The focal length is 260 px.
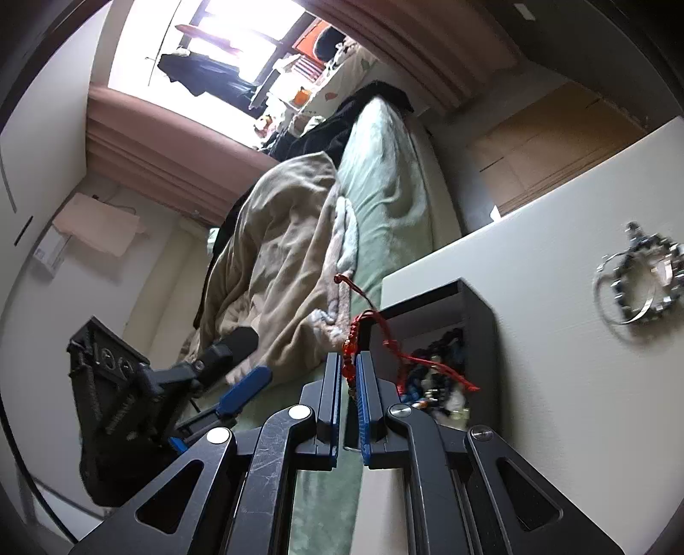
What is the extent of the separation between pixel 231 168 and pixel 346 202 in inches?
58.49

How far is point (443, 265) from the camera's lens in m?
0.254

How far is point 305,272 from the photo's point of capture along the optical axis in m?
0.443

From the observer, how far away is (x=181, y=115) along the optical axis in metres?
1.237

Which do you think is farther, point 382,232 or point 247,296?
point 247,296

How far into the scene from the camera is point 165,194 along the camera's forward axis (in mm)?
1751

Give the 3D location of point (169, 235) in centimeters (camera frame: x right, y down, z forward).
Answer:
(-159.7, -53.0, 195.8)

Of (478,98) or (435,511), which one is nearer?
(435,511)

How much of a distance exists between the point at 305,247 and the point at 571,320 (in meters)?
0.435

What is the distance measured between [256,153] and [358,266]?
1583 mm

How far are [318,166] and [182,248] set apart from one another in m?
1.984

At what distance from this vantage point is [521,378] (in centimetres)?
14.7

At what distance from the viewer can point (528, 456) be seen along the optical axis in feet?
0.377

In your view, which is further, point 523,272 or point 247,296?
point 247,296

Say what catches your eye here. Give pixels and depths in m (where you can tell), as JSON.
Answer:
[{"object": "red bracelet", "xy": [349, 350]}, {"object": "table", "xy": [556, 384], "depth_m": 0.123}]

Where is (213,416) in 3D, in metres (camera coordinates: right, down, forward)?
(-0.110, 0.103, 0.183)

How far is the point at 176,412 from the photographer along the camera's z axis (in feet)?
0.364

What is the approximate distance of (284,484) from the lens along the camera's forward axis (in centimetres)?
4.9
